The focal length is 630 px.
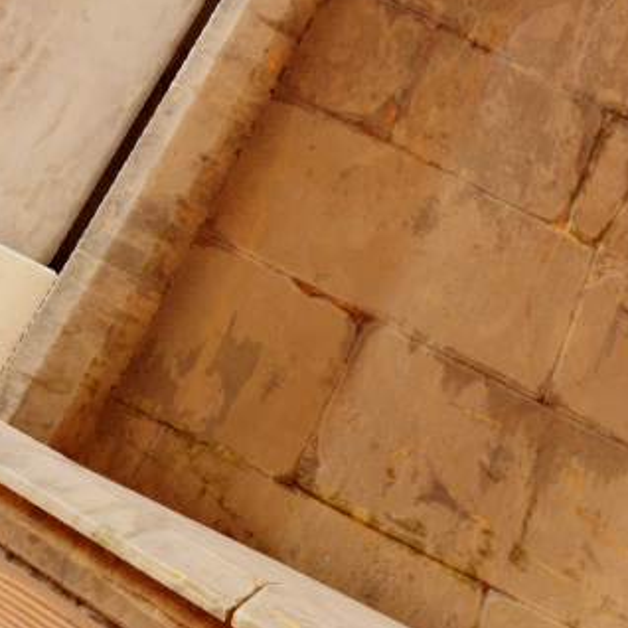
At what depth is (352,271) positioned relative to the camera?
2.45 m

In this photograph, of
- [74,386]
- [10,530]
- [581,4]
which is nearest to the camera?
[10,530]

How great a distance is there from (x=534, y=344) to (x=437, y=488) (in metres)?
0.68

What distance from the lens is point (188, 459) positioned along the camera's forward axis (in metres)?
2.18

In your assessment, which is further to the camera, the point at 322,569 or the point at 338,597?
the point at 322,569

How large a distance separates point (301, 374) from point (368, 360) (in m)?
0.26

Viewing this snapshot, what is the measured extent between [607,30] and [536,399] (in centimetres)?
170

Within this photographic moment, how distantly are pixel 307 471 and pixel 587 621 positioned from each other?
3.71 feet

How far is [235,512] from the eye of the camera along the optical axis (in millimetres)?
2189

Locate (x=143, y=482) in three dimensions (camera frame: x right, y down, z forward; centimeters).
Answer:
(-59, 58, 213)

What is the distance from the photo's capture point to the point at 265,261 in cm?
238

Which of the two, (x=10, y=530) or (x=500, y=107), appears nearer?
(x=10, y=530)

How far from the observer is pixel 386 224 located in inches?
99.3

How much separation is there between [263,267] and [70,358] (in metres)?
0.78

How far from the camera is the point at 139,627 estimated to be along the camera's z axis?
106cm

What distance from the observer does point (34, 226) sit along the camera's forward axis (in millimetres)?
2404

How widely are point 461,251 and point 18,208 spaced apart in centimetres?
177

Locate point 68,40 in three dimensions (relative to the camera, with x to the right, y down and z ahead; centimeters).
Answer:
(-106, -118, 258)

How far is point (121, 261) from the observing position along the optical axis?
2119mm

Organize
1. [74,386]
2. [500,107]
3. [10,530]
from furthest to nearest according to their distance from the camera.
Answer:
[500,107], [74,386], [10,530]

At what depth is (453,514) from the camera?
2373mm

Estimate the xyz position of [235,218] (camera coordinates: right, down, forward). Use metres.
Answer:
(-0.31, -0.37, 2.38)
